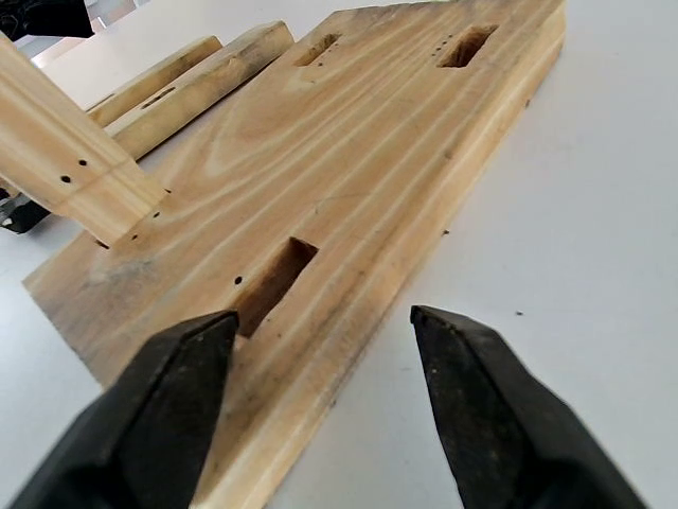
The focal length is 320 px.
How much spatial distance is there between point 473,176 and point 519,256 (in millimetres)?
42

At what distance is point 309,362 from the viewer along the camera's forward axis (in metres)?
0.094

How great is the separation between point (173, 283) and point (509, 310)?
0.415 feet

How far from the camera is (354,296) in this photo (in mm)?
103

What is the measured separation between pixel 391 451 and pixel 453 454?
0.026 m

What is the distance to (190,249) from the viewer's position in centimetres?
13.7

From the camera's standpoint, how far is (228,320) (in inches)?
3.37

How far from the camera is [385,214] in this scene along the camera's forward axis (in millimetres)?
116

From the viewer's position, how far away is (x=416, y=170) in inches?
4.90

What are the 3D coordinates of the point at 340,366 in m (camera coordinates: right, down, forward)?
(0.002, 0.028, 0.105)

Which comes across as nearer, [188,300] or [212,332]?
[212,332]

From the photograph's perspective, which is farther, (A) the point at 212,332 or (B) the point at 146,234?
(B) the point at 146,234

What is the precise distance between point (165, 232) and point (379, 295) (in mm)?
105

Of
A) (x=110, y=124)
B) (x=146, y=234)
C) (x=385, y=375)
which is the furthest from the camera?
(x=110, y=124)

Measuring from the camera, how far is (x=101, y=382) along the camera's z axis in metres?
0.111

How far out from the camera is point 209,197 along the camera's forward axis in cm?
15.5

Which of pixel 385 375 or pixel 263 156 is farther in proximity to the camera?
pixel 263 156

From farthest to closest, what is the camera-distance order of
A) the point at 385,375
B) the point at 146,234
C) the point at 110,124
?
the point at 110,124 → the point at 146,234 → the point at 385,375

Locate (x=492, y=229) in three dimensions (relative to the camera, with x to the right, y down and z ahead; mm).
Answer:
(65, -21, 132)

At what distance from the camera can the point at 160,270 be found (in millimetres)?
135

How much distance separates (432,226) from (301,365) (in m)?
0.074

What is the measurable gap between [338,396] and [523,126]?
157mm

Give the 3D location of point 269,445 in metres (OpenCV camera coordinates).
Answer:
(-0.018, 0.046, 0.090)
